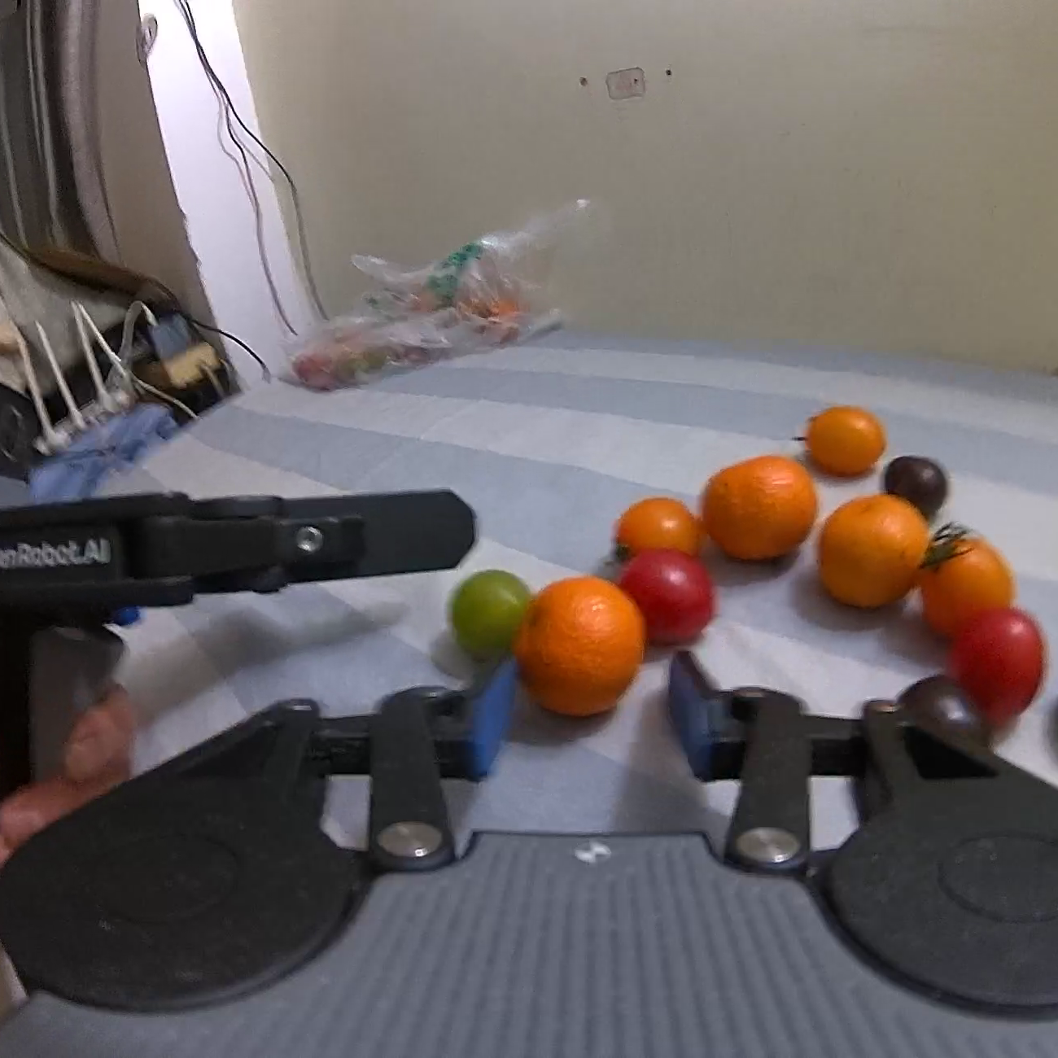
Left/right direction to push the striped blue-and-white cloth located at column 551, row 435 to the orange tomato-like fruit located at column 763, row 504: right.
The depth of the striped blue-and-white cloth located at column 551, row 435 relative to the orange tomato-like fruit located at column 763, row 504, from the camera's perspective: farther.
